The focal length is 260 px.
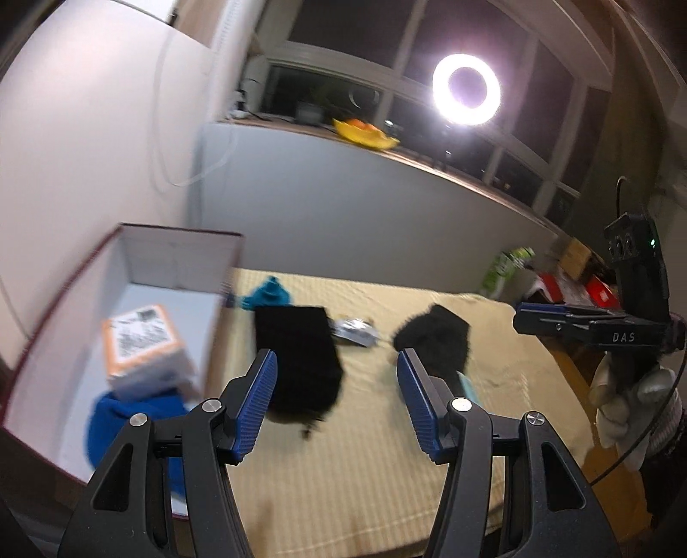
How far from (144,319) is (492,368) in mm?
483

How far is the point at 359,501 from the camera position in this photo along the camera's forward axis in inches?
7.21

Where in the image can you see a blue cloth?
(125,419)

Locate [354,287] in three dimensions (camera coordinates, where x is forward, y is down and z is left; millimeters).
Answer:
(452, 5, -30)

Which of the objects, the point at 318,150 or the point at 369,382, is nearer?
the point at 369,382

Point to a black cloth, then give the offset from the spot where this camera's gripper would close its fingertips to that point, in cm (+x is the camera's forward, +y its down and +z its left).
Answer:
[296, 356], offset (15.4, 4.5, 4.4)

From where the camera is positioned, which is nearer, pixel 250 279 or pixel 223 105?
pixel 250 279

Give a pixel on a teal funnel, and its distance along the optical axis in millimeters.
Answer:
(269, 294), 342 millimeters

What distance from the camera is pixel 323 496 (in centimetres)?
18.1

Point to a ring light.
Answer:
(466,88)

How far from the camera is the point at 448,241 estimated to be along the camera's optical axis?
0.874 meters

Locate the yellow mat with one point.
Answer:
[387, 451]

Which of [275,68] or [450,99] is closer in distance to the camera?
[450,99]

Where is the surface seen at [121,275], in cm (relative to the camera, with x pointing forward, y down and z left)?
(27.1, -1.1, 28.8)

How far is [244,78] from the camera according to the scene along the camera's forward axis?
0.902 metres

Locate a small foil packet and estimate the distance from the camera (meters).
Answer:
[354, 331], 0.337 meters

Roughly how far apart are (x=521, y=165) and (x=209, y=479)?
7.356ft

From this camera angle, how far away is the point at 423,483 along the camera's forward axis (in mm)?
204

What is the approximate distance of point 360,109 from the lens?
116.1 centimetres

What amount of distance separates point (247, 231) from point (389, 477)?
690 mm

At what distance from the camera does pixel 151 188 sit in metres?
0.345

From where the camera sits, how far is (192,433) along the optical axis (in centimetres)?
6.1

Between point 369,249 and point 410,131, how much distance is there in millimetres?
914
